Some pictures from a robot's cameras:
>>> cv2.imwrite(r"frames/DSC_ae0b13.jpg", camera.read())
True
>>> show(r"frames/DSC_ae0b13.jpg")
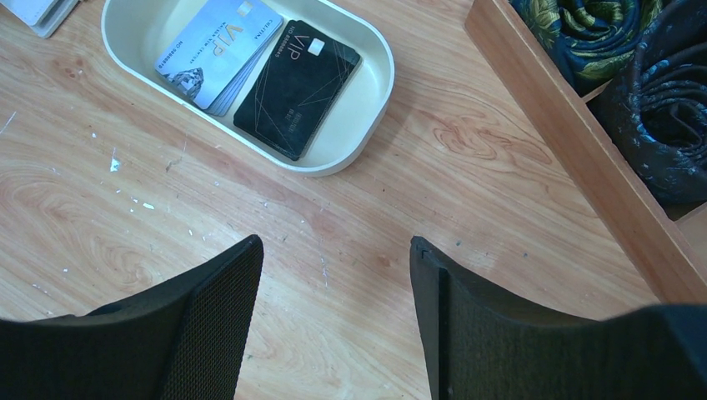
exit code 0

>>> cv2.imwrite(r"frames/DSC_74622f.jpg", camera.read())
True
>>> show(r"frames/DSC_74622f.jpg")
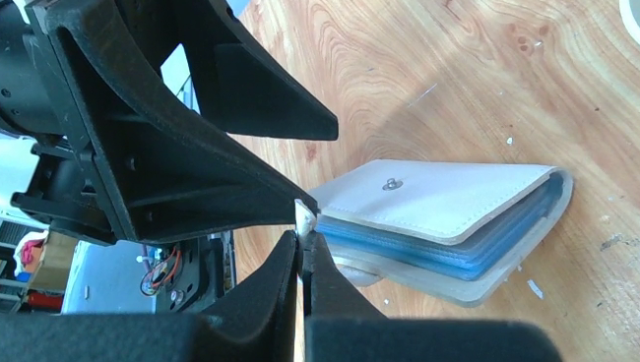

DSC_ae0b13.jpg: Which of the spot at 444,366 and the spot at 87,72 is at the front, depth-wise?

The spot at 444,366

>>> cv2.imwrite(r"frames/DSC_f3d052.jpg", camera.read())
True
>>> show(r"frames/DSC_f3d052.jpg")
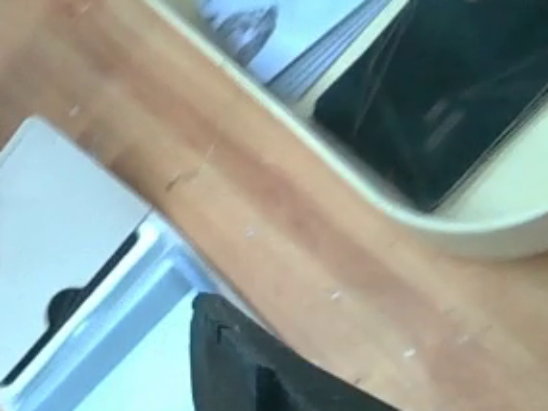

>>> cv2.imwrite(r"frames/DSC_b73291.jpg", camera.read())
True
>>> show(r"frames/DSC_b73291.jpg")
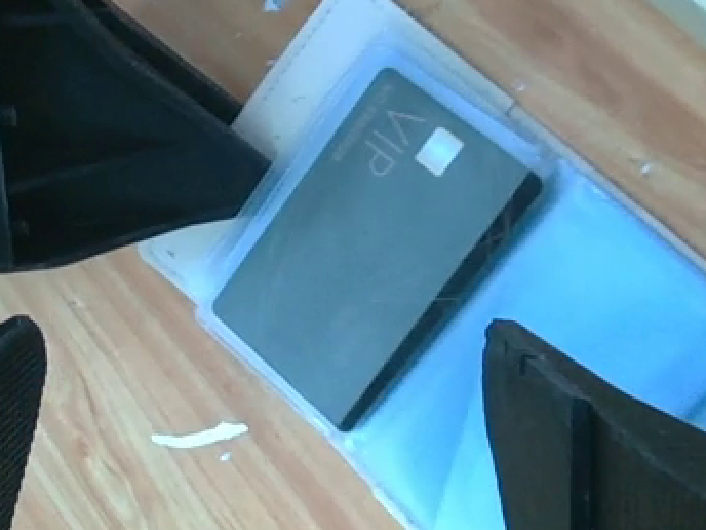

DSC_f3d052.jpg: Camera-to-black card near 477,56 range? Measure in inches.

10.7 in

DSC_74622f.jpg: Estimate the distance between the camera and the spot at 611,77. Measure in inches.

6.8 in

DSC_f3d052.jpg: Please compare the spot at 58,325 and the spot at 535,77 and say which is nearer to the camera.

The spot at 535,77

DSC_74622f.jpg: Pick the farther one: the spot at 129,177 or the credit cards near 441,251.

The spot at 129,177

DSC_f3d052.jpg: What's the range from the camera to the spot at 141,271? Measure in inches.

11.8 in

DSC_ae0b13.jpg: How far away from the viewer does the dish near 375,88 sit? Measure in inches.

9.9 in

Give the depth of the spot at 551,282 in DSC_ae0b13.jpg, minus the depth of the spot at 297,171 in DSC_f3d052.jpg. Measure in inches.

-2.2 in

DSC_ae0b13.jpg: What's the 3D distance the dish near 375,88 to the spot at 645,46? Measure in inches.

5.8 in

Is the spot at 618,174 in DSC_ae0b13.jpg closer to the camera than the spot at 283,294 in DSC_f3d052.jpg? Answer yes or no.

Yes

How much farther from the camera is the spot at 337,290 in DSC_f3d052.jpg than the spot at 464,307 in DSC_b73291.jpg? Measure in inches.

1.7 in

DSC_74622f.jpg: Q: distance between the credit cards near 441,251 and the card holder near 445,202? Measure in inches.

0.8 in

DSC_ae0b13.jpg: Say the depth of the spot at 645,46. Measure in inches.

6.7 in

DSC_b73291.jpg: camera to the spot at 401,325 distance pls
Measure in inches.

9.3 in

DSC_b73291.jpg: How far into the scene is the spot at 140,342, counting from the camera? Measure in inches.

11.1 in

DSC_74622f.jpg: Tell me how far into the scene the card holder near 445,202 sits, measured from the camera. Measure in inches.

6.1 in

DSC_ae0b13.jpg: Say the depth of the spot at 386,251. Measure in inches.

9.8 in

